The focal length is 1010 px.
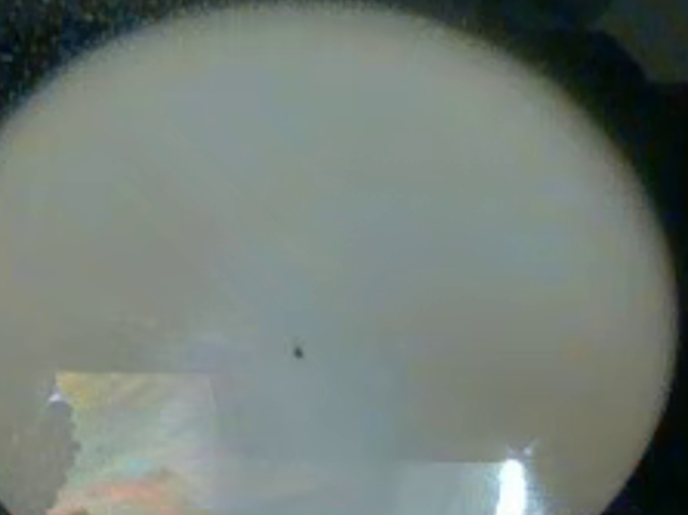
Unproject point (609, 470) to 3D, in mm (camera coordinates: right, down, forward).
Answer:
(21, 17, 81)

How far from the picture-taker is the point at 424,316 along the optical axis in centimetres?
7.5

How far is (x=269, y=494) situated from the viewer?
0.081 m

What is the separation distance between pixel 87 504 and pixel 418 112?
1.64 inches

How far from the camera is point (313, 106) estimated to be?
0.068 m

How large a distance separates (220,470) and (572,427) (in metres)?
0.028

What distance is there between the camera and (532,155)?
0.070 m

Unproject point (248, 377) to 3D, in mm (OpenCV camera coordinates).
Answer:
(-7, 9, 76)

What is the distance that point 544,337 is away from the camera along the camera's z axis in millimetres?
76

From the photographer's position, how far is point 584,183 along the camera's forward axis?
0.071 metres

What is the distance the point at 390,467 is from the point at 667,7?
4.0 cm

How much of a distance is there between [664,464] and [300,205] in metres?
0.037

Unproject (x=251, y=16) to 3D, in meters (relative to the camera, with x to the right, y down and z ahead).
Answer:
(-0.006, -0.016, 0.066)

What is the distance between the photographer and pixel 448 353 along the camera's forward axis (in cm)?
7.6

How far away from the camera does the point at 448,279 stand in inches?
2.89

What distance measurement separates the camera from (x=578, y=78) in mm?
68

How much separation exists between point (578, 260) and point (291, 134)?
23 mm
